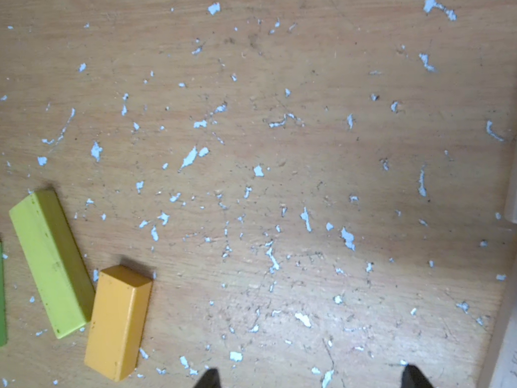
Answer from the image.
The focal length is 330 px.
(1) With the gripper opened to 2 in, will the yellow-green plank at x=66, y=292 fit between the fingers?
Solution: Yep
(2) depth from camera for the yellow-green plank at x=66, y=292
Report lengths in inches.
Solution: 8.5 in
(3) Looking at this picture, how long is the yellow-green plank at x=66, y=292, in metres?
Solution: 0.089 m
